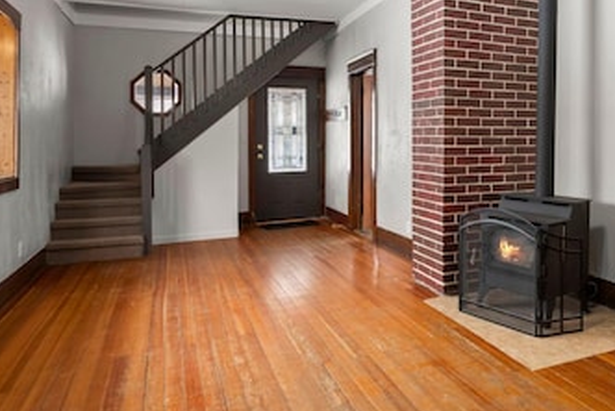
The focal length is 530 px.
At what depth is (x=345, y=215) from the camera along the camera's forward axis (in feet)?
23.7

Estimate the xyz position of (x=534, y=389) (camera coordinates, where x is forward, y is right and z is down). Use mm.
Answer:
(2438, 1066, 862)

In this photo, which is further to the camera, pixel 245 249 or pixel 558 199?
pixel 245 249

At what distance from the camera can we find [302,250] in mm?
5863

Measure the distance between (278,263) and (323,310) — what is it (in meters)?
1.56

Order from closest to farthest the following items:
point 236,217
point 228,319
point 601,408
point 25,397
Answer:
point 601,408
point 25,397
point 228,319
point 236,217

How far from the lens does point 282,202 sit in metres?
7.97

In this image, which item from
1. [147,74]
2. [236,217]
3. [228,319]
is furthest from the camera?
[236,217]

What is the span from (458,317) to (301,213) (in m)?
4.79

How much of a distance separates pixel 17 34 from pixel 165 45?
107 inches

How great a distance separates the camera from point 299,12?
21.4 feet

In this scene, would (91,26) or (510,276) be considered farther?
(91,26)

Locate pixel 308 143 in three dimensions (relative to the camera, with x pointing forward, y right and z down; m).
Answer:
(7.99, 0.05, -0.94)

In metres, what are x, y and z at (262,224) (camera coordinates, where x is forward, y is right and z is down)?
(7.75, -0.57, 0.24)

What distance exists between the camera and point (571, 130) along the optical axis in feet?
11.7

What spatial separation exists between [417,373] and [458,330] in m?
0.62

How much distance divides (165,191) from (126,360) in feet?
11.8

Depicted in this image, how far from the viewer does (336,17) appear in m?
6.72

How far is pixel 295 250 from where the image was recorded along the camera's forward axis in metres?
5.89

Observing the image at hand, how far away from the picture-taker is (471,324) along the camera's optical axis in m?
3.29

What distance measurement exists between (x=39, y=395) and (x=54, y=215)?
349 centimetres

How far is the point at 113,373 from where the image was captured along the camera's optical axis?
121 inches
